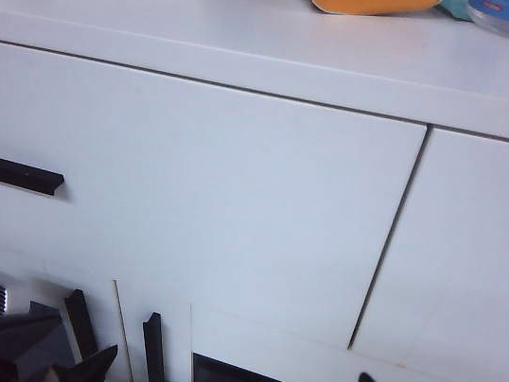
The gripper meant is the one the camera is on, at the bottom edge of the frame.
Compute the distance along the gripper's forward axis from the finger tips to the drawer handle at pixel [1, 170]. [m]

0.210 metres

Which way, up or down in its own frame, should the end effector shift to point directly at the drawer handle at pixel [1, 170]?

down

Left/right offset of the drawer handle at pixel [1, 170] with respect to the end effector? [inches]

left: 6.6 inches

